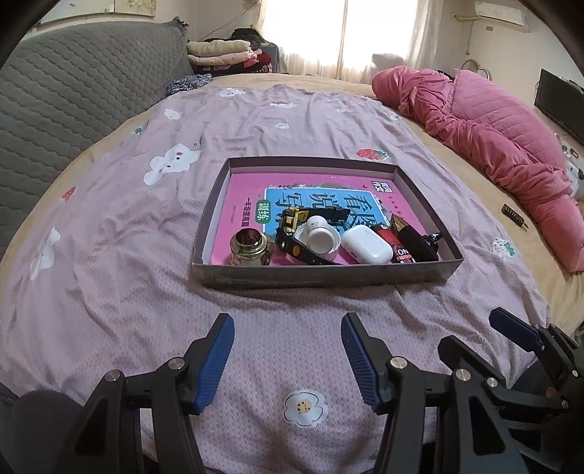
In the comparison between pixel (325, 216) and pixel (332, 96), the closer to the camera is pixel (325, 216).
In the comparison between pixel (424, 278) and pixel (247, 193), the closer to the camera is pixel (424, 278).
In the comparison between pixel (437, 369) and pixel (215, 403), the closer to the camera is pixel (215, 403).
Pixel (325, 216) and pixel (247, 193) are 123 mm apart.
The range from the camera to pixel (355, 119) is 636 mm.
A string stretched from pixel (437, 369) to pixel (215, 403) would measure 208 mm.
